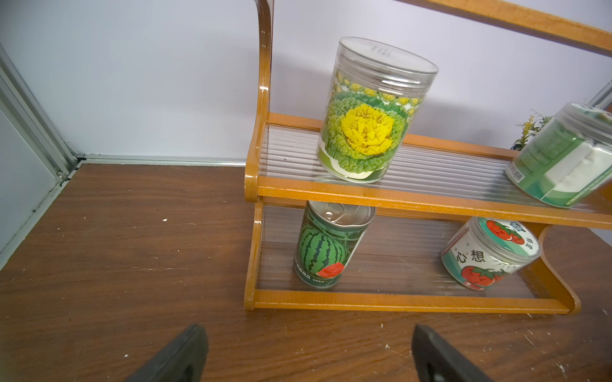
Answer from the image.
In this picture, the can at (x=331, y=244) is left of the gripper or right?
Answer:
right
Would a 0.071 m advance of the TCP along its approach vector fall short of the can at (x=331, y=244)? True or false?
Answer:
True.
